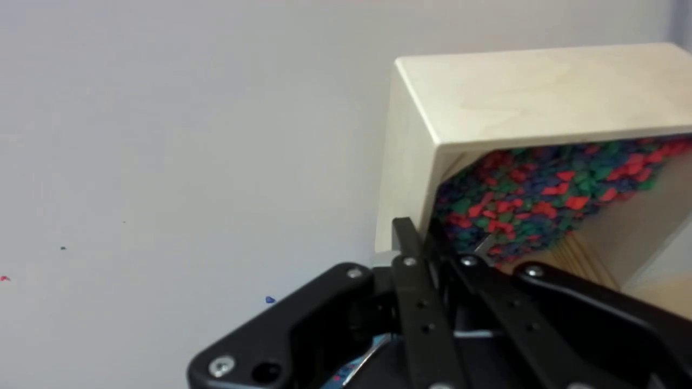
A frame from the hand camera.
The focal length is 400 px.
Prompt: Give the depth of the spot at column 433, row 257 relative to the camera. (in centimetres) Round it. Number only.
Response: 14

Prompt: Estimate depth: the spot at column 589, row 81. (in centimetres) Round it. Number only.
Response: 16

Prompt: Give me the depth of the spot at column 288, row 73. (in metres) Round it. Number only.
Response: 0.22

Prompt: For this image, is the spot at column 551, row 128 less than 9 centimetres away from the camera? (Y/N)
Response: N

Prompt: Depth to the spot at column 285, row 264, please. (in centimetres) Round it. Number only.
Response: 31

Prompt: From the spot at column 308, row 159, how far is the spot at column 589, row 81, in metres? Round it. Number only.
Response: 0.15

